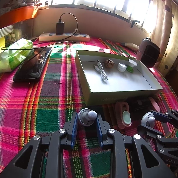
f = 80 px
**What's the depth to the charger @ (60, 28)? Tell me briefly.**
In this image, the depth of the charger @ (60, 28) is roughly 0.314 meters.

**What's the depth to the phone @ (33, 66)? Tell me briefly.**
In this image, the depth of the phone @ (33, 66) is roughly 0.169 meters.

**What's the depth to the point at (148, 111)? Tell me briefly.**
In this image, the depth of the point at (148, 111) is roughly 0.145 meters.

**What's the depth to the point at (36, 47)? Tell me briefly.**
In this image, the depth of the point at (36, 47) is roughly 0.263 meters.

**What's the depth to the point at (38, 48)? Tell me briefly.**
In this image, the depth of the point at (38, 48) is roughly 0.231 meters.

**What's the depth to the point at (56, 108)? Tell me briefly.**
In this image, the depth of the point at (56, 108) is roughly 0.127 meters.

